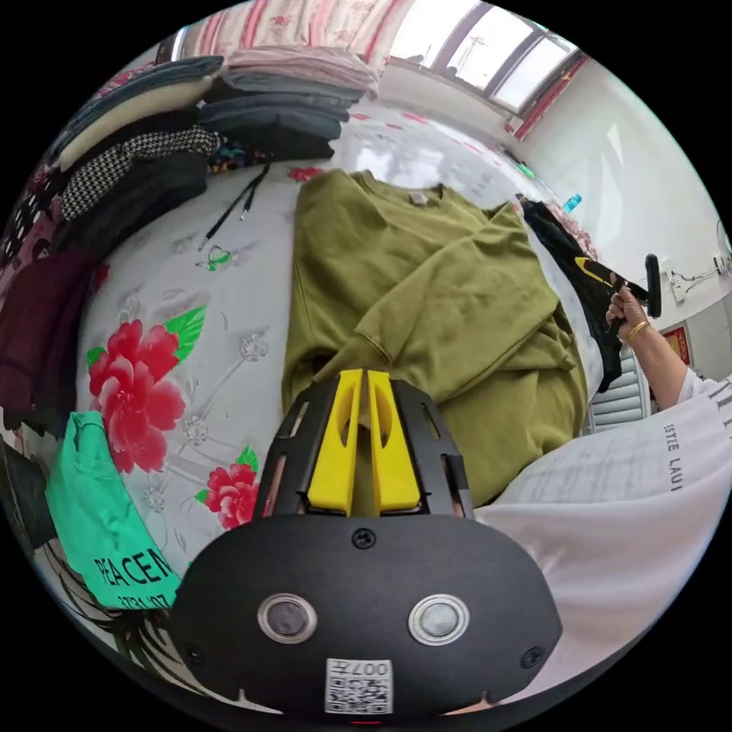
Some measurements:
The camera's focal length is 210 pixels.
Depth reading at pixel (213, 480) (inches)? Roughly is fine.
8
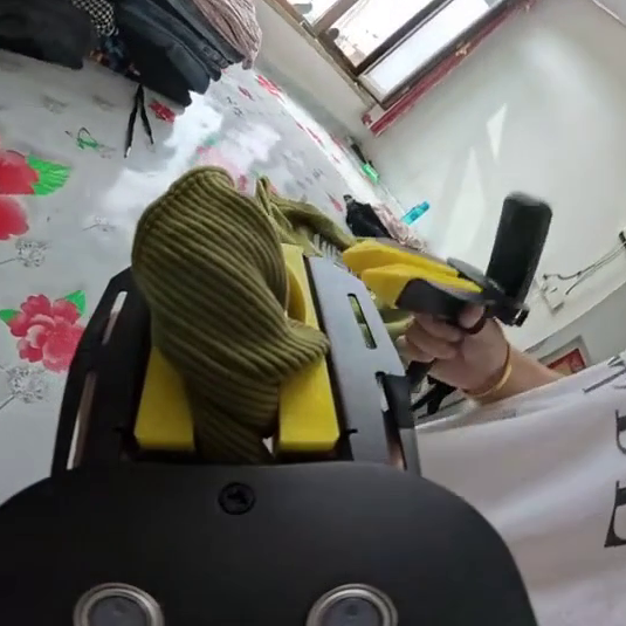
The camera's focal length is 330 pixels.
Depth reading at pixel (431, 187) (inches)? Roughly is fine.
105
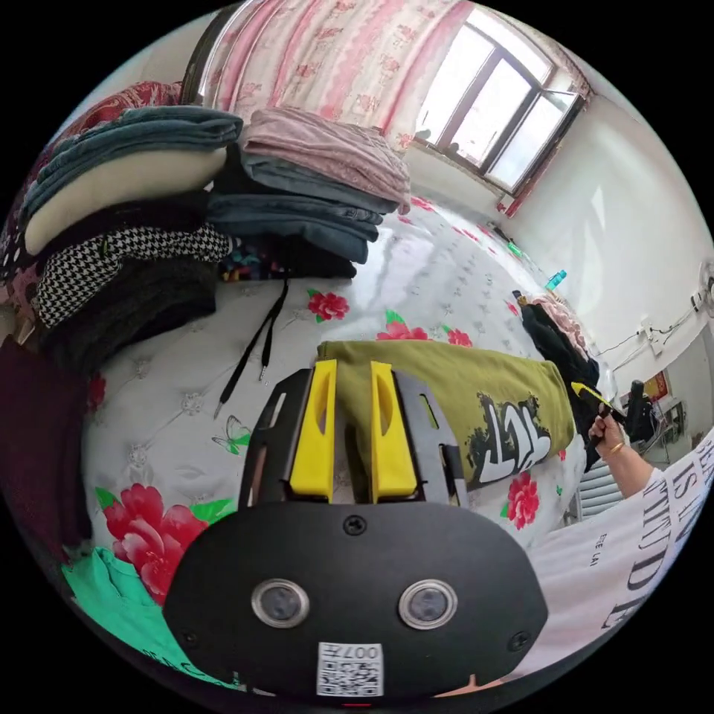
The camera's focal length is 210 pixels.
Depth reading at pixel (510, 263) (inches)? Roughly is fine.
50
